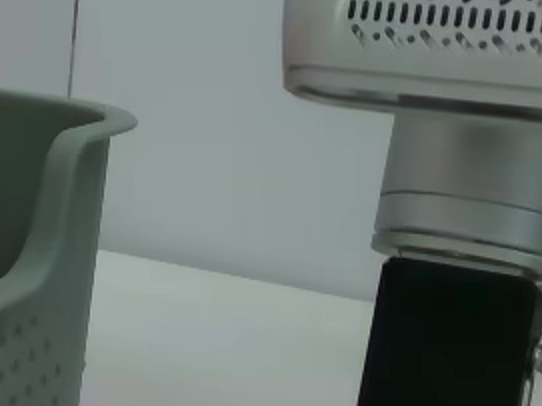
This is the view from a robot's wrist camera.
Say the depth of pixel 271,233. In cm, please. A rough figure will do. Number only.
95
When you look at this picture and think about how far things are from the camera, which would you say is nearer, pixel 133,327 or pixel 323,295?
pixel 133,327
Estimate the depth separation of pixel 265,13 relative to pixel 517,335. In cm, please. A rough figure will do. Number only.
60
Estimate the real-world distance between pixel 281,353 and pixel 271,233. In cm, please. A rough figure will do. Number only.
18
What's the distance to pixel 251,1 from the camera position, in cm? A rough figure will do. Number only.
93
